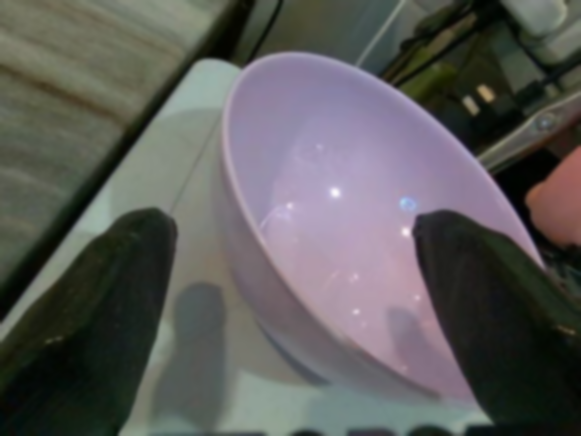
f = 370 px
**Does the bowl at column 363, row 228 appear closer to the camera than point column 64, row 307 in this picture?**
nope

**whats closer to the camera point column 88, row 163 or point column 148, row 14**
point column 88, row 163

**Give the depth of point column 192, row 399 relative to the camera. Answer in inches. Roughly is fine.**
5

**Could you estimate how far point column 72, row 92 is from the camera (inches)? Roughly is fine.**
6

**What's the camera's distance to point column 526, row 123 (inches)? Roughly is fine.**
10

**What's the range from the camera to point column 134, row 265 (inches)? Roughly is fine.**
3

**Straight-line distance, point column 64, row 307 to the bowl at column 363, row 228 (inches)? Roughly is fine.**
6

